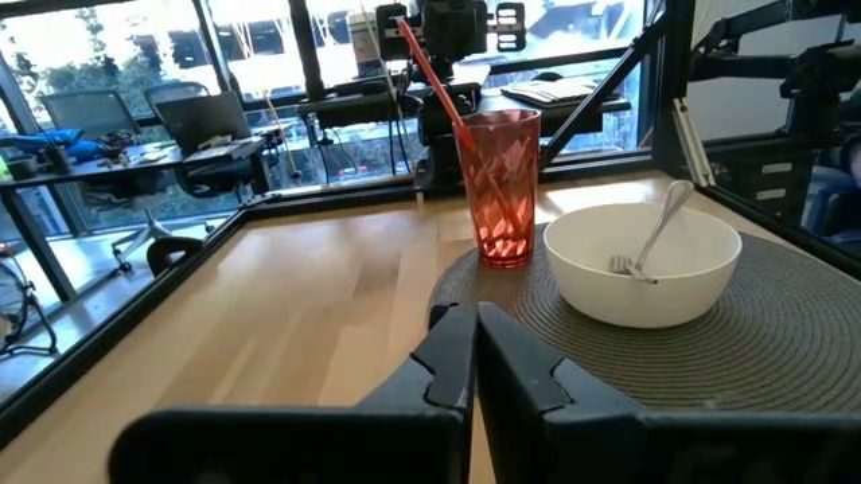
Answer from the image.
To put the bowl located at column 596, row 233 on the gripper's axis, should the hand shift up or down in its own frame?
down
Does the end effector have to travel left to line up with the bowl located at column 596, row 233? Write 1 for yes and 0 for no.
0
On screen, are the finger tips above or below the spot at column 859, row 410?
above
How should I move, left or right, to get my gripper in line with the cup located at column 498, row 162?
right
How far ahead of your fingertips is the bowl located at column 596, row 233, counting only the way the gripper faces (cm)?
30.7
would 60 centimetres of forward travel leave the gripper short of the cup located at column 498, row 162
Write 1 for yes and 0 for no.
0
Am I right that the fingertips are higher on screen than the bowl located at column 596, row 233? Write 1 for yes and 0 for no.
0
